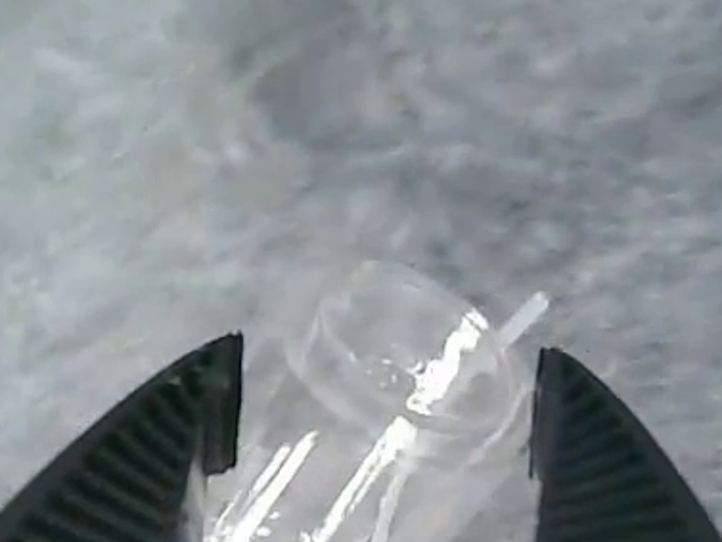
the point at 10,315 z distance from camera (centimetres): 17.8
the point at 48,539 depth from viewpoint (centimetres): 9.3
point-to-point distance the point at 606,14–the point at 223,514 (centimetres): 12.5
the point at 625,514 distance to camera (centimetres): 9.9
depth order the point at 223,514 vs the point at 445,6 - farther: point at 223,514
